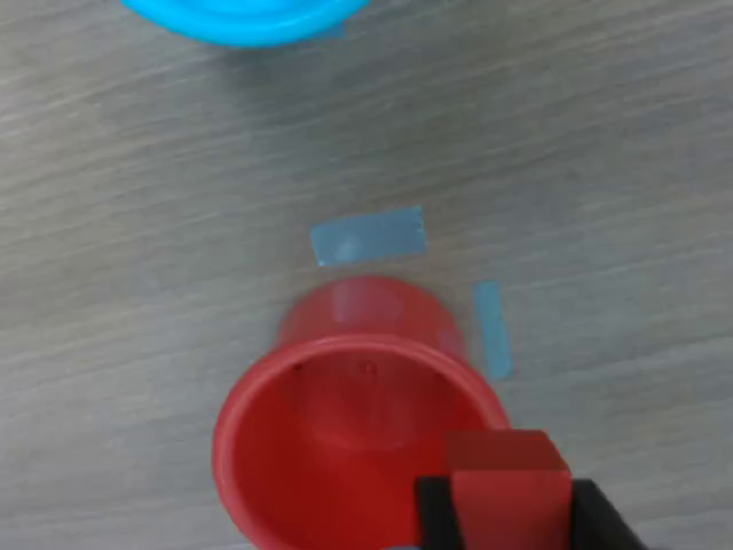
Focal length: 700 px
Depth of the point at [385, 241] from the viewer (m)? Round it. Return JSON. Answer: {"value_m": 0.27}
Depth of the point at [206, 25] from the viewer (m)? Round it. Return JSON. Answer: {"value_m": 0.18}
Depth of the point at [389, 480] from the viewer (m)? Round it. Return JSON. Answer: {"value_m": 0.27}
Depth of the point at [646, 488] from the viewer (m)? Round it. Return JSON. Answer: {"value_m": 0.31}
